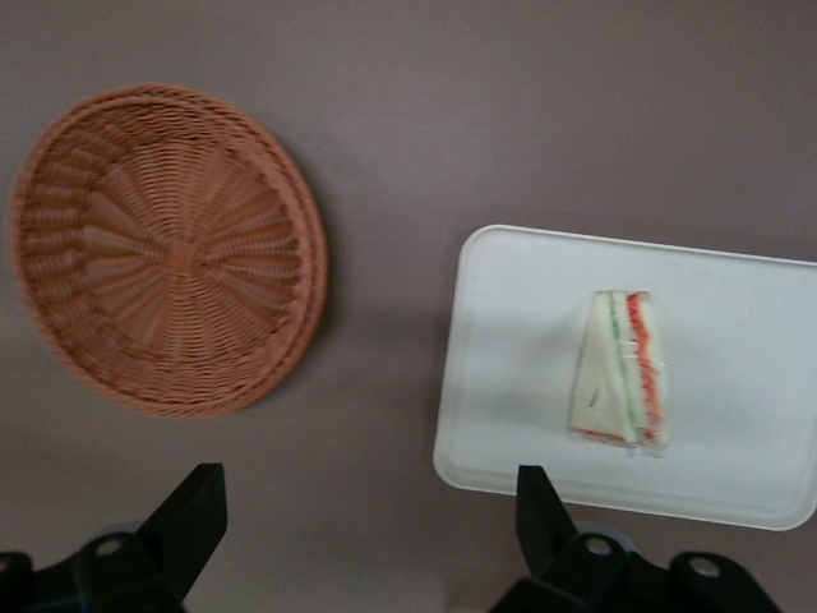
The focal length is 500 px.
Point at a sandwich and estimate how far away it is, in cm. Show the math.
Position in the image: (619, 372)
Edge pixels: (616, 291), (616, 443)
Size in pixels = 443 - 291 = 152 px
Real size ≈ 14.9 cm
Depth = focal length · real size / size in pixels = 500 · 14.9 / 152 = 49.0 cm
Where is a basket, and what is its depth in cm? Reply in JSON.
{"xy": [167, 249], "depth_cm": 47.2}
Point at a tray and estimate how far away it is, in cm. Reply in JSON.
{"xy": [511, 382], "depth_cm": 48.6}
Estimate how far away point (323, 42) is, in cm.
44.2
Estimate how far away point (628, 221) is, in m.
0.453
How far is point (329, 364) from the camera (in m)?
0.496
